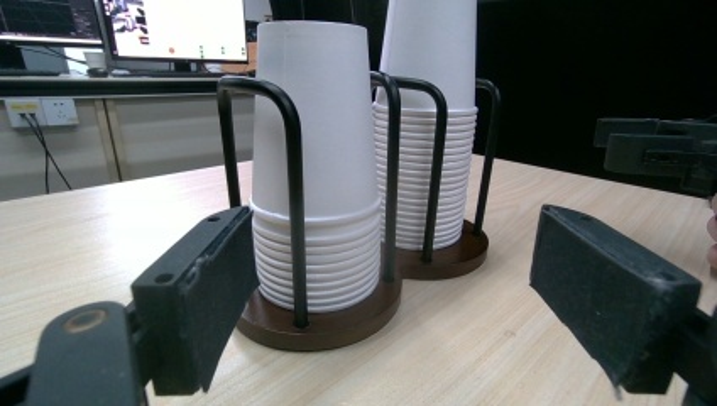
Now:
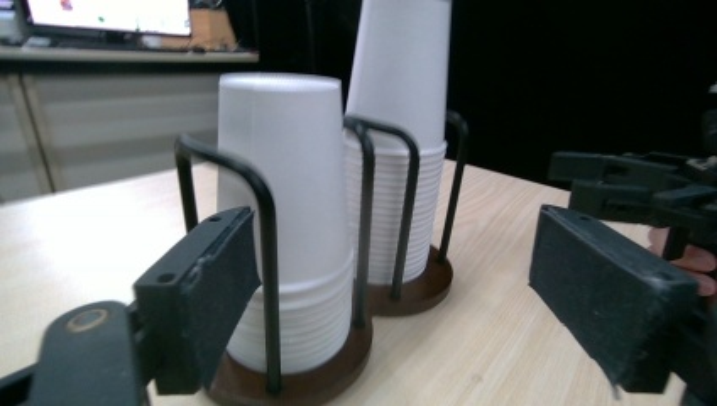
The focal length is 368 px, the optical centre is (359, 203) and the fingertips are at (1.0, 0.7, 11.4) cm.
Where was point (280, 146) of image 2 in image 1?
[308, 79]
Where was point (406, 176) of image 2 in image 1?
[434, 135]
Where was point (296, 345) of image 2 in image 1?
[322, 283]
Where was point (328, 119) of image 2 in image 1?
[354, 57]
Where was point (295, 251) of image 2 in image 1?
[321, 182]
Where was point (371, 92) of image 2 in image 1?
[401, 52]
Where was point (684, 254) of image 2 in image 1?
out of view
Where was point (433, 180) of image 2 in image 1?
[463, 141]
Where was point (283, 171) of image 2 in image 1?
[312, 109]
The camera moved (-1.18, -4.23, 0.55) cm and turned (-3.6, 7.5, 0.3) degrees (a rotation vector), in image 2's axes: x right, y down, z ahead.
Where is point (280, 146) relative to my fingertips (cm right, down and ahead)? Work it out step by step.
In image 1: (308, 79)
Lens distortion: small
Corrected for the turn = (308, 79) rotated by (3.6, -7.5, -0.3) degrees = (255, 49)
Disparity in y = 49 − 146 = -97 px
Pixels from centre = 49 − 203 = -154 px
Depth = (focal length × move down − pixels from centre × move ahead) / disparity = (368 × (-4.23) − (-154) × 0.55) / (-97) = (-1556.64 − (-84.7)) / (-97) = -1471.94 / (-97) = 15.2 cm
Right of the camera = (x − centre x) × depth / focal length = (280 − 359) × 15.2 / 368 = -3.3 cm
Down from the camera = (y − centre y) × depth / focal length = (146 − 203) × 15.2 / 368 = -2.4 cm
Offset = (right, down, depth) − fingertips = (-3.3, -2.4, 15.2) − (1.0, 0.7, 11.4) = (-4.3, -3.1, 3.8) cm
Between the fingers? no
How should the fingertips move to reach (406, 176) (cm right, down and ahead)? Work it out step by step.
In image 1: (434, 135)
Lens distortion: small
Corrected for the turn = (434, 135) rotated by (3.6, -7.5, -0.3) degrees = (385, 112)
Disparity in y = 112 − 176 = -64 px
Pixels from centre = 112 − 203 = -91 px
Depth = (focal length × move down − pixels from centre × move ahead) / disparity = (368 × (-4.23) − (-91) × 0.55) / (-64) = (-1556.64 − (-50.05)) / (-64) = -1506.59 / (-64) = 23.5 cm
Right of the camera = (x − centre x) × depth / focal length = (406 − 359) × 23.5 / 368 = 3.0 cm
Down from the camera = (y − centre y) × depth / focal length = (176 − 203) × 23.5 / 368 = -1.7 cm
Offset = (right, down, depth) − fingertips = (3.0, -1.7, 23.5) − (1.0, 0.7, 11.4) = (2.0, -2.4, 12.1) cm
Between the fingers? no
